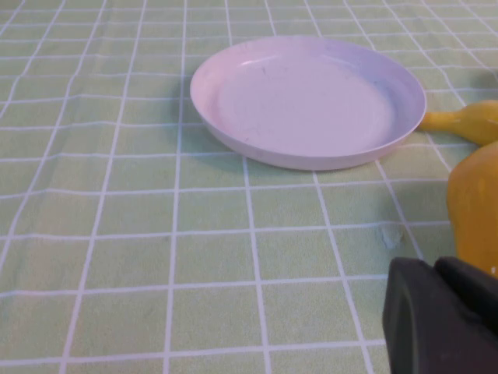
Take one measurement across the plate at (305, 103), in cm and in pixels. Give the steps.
Physical size ≈ 18.1 cm
Edges: (193, 103), (425, 103)
Size in the image = 425 - 193 = 232 px
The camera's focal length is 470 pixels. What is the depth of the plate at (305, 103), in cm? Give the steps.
Distance from the camera = focal length · physical size / size in the image = 470 · 18.1 / 232 = 36.7 cm
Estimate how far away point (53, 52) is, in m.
0.47
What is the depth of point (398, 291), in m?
0.10
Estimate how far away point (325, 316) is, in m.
0.25
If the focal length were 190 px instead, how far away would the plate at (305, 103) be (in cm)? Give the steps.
Distance from the camera = focal length · physical size / size in the image = 190 · 18.1 / 232 = 14.8 cm
